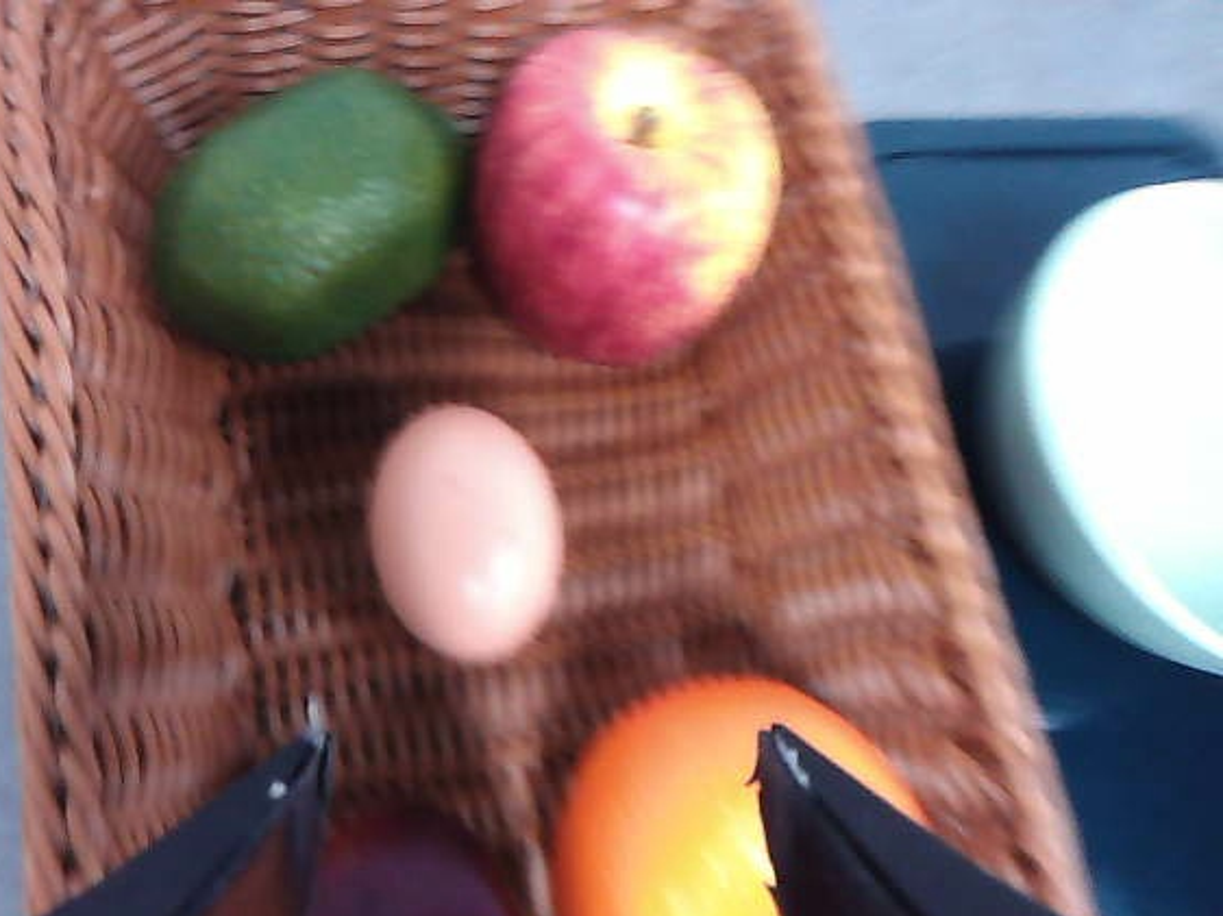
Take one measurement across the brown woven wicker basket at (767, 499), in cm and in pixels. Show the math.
True size ≈ 19.9 cm
Endpoints: (8, 478), (950, 448)
Size in the image = √((950 − 8)² + (478 − 448)²) = 942 px
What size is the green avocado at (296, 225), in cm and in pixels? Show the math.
True size ≈ 7.8 cm
Endpoints: (166, 309), (450, 126)
Size in the image = √((450 − 166)² + (309 − 126)²) = 338 px
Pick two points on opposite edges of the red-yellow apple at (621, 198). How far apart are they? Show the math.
True size ≈ 6.9 cm
Endpoints: (479, 159), (766, 238)
Size in the image = √((766 − 479)² + (238 − 159)²) = 298 px
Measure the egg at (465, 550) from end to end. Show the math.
True size ≈ 5.8 cm
Endpoints: (465, 407), (465, 662)
Size in the image = 662 − 407 = 255 px
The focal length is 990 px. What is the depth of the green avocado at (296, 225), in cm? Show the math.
Depth = focal length × true size ÷ size in the image = 990 × 7.8 ÷ 338 = 22.8 cm
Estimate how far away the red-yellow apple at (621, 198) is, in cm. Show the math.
Depth = focal length × true size ÷ size in the image = 990 × 6.9 ÷ 298 = 22.9 cm
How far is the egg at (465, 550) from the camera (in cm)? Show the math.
Depth = focal length × true size ÷ size in the image = 990 × 5.8 ÷ 255 = 22.5 cm
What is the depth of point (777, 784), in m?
0.116
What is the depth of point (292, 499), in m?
0.249
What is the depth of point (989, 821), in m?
0.214
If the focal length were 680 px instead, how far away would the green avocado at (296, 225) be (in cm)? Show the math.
Depth = focal length × true size ÷ size in the image = 680 × 7.8 ÷ 338 = 15.7 cm
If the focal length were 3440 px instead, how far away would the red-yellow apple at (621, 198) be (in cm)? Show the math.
Depth = focal length × true size ÷ size in the image = 3440 × 6.9 ÷ 298 = 79.7 cm
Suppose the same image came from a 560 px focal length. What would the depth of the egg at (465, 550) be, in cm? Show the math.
Depth = focal length × true size ÷ size in the image = 560 × 5.8 ÷ 255 = 12.7 cm
